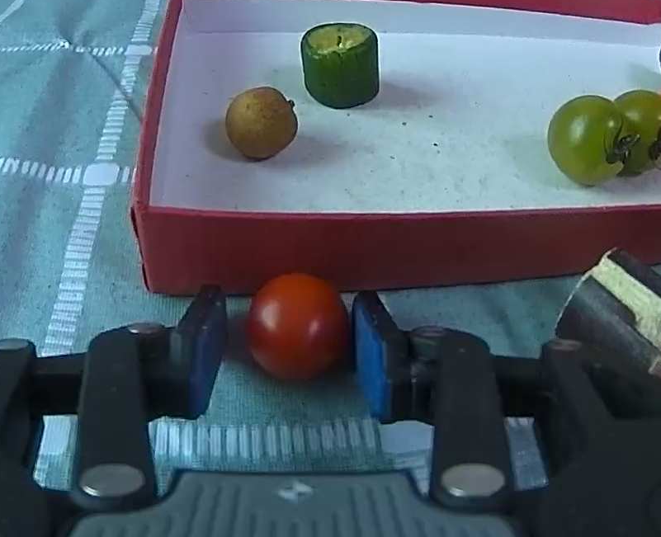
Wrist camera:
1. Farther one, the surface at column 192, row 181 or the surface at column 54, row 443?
surface at column 192, row 181
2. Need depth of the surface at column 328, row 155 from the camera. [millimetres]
230
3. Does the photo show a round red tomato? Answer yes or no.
yes
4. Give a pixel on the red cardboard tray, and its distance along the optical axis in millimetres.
column 476, row 239, 172 mm
